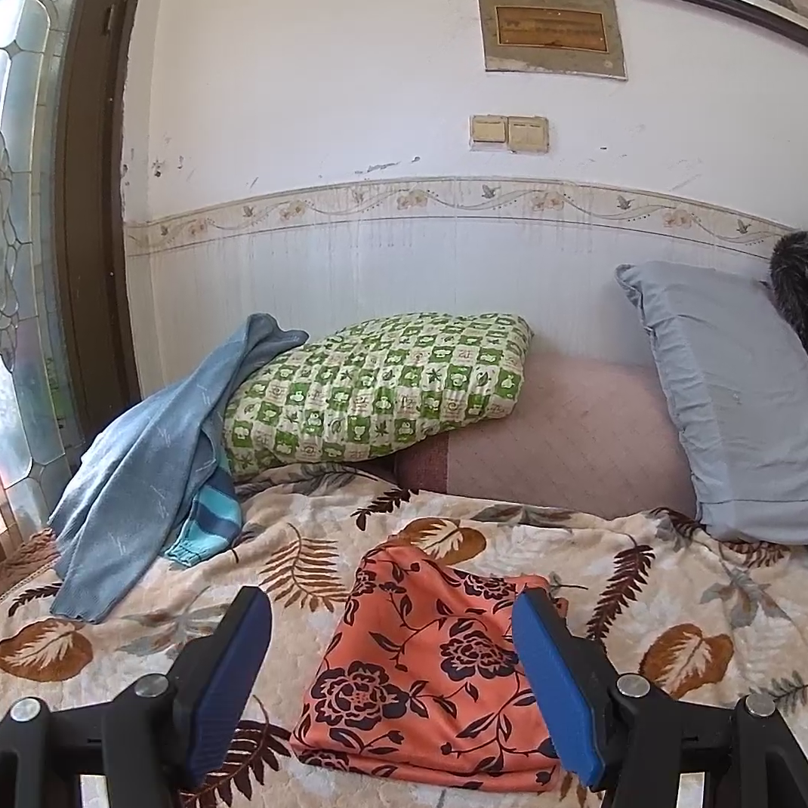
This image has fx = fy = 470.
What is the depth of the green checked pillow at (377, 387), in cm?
78.8
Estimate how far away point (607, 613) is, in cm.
51.3
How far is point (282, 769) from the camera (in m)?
0.332
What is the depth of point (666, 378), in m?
0.695
